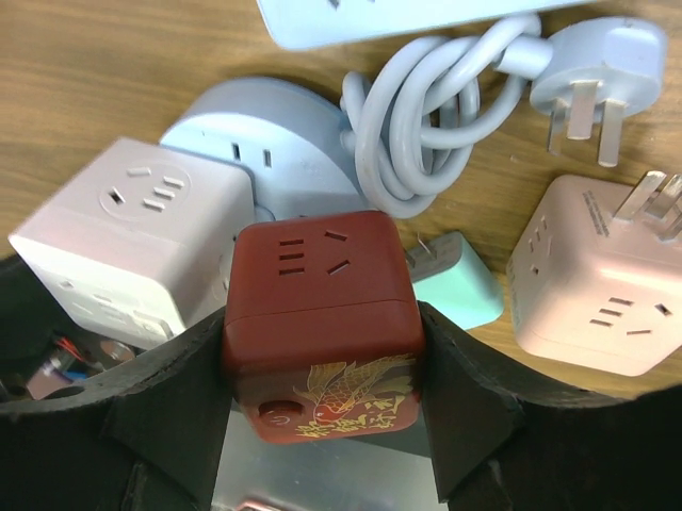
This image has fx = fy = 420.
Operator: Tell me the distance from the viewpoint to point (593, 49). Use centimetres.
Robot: 12.2
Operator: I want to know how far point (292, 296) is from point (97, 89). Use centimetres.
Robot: 15.2
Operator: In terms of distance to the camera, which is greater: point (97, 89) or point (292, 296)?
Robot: point (97, 89)
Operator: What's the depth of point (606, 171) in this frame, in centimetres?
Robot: 17.3
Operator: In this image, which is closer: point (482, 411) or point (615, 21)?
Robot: point (482, 411)
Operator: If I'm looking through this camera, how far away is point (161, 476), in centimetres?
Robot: 8.3
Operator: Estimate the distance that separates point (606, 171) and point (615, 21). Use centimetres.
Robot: 6.8
